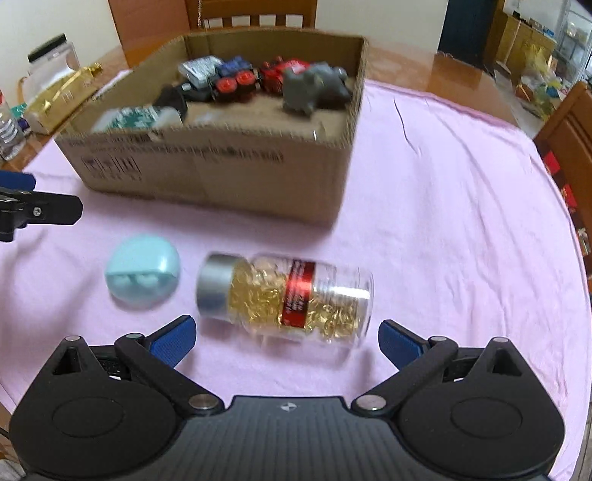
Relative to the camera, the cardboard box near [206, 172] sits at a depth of 7.0 inches.
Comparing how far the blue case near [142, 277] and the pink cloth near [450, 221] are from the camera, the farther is the pink cloth.
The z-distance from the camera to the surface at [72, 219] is 5.1 inches.
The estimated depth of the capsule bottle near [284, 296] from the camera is 5.4 inches.
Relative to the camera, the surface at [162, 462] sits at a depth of 1.3 inches.
